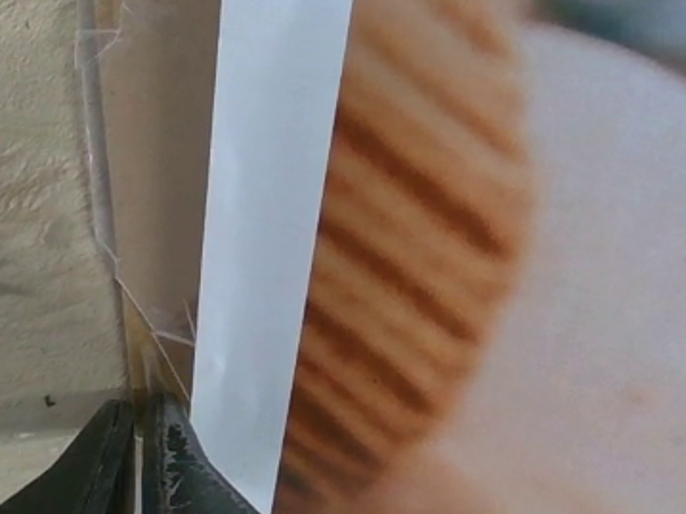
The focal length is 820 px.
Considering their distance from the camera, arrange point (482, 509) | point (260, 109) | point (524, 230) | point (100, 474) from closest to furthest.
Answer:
point (100, 474)
point (260, 109)
point (524, 230)
point (482, 509)

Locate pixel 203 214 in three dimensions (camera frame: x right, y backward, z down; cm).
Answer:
(-2.3, -13.1, -0.7)

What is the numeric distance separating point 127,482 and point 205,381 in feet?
0.149

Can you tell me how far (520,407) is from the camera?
0.167 meters

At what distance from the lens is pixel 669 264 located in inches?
6.45

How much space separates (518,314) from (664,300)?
29 mm

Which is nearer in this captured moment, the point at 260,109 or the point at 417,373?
the point at 260,109

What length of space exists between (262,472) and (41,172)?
2.76 inches

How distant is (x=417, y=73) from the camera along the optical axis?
0.430 ft

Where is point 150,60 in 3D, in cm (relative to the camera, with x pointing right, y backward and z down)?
(-2.8, -11.8, -2.9)

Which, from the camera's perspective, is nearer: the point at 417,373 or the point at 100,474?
the point at 100,474

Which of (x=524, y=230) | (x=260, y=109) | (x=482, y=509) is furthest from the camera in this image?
(x=482, y=509)

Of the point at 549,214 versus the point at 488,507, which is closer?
the point at 549,214

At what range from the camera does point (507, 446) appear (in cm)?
17.0

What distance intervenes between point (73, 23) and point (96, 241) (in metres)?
0.034

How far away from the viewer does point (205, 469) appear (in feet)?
0.337

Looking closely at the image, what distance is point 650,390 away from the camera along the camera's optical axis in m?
0.176

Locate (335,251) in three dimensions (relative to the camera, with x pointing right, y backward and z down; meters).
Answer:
(-0.002, -0.140, -0.001)

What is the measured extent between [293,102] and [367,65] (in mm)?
12

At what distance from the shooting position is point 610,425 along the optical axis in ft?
0.579

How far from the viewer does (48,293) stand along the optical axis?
0.417ft

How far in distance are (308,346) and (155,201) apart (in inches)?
1.52

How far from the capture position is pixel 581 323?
16.3cm
